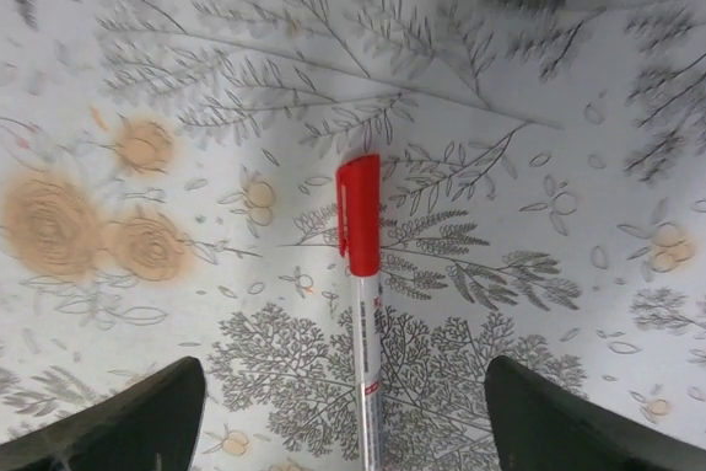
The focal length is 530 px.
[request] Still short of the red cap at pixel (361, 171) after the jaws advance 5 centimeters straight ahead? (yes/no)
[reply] Yes
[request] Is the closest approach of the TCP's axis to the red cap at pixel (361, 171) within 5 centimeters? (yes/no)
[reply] Yes
